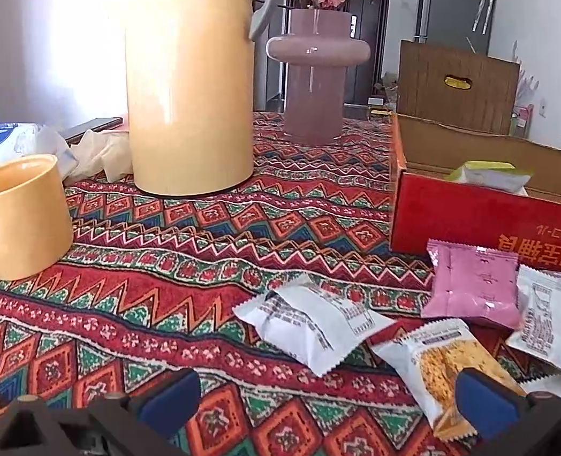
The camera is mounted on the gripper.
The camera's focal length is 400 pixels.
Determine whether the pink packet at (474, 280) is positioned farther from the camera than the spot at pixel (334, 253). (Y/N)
N
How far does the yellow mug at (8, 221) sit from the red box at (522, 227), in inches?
15.7 inches
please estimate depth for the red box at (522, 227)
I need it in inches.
10.7 inches
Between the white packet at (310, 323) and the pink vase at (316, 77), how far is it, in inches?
16.7 inches
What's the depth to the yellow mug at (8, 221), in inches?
10.1 inches
